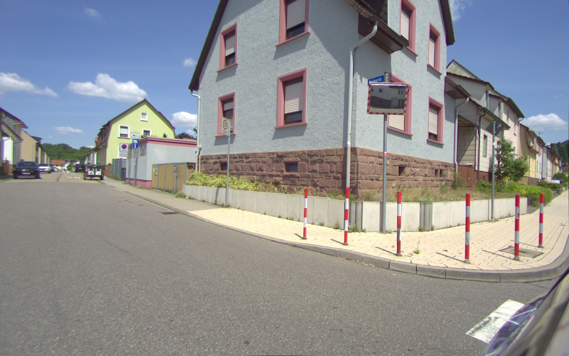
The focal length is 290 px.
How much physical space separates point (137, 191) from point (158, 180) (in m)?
1.38

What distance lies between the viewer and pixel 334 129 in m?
8.61

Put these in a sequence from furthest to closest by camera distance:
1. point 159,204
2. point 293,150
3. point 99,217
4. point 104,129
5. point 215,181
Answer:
point 104,129 → point 215,181 → point 159,204 → point 293,150 → point 99,217

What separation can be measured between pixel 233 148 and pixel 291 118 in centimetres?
308

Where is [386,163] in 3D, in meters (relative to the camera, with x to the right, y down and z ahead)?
(3.33, -0.35, 9.24)

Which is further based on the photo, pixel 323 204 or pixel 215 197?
pixel 215 197

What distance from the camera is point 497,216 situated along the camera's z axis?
32.5ft

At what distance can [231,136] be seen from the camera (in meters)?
12.5

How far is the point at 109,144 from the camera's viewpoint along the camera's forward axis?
39.7 m

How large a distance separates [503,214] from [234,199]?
9.44 m

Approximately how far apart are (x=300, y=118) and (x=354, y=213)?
160 inches

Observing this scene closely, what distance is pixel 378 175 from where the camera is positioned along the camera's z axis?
879cm

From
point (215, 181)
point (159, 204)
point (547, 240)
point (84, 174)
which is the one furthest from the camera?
point (84, 174)

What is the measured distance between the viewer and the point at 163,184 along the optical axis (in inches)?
671

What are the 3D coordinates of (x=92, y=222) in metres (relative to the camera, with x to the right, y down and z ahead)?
(-4.79, 1.16, 7.48)

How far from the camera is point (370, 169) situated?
846 centimetres

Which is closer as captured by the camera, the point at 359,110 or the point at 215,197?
the point at 359,110

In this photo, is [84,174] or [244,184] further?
[84,174]

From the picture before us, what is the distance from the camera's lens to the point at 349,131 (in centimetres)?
810

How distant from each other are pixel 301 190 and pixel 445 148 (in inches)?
313

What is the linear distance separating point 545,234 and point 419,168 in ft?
14.1

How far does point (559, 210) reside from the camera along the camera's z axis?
555 inches

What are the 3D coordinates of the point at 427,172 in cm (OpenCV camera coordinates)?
(576, -9, 1157)
